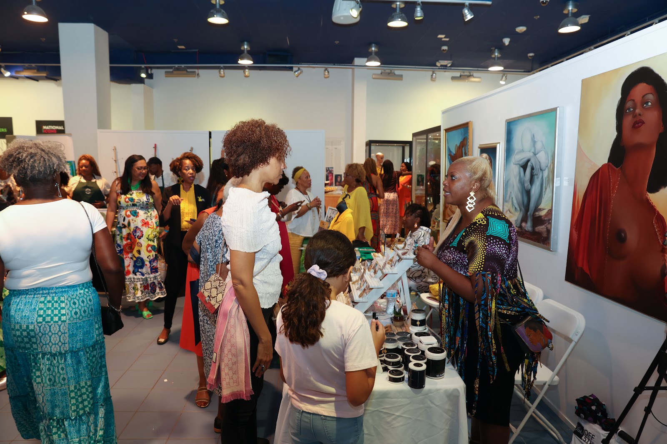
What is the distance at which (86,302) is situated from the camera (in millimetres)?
1942

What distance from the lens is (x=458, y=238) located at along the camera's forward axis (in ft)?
6.60

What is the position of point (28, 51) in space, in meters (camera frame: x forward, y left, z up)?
(9.71, 6.95, 3.89)

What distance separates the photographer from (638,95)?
215 centimetres

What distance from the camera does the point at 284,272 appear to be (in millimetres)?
2498

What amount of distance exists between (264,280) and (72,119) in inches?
271

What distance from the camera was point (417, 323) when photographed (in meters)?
2.30

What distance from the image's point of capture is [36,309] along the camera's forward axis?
1829 millimetres

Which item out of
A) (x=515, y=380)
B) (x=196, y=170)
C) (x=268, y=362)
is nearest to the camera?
(x=268, y=362)

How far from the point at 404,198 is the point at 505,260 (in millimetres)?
6992

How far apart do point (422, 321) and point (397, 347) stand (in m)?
0.31

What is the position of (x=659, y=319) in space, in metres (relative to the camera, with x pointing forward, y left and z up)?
(2.08, -1.59, -0.48)

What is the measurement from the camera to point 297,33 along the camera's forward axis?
26.8 ft

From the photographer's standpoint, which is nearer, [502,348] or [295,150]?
[502,348]

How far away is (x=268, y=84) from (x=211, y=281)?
32.0ft

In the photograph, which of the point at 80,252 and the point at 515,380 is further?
the point at 515,380

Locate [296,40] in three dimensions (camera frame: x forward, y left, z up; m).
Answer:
(8.61, 0.75, 3.68)

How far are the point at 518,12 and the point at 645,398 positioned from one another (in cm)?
634

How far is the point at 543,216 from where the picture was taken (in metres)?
3.02

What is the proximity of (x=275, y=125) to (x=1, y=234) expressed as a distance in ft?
4.05

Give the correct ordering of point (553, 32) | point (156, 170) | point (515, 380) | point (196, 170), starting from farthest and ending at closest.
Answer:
1. point (553, 32)
2. point (156, 170)
3. point (196, 170)
4. point (515, 380)

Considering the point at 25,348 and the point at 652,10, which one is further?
the point at 652,10

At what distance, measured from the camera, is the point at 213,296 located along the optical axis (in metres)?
1.85
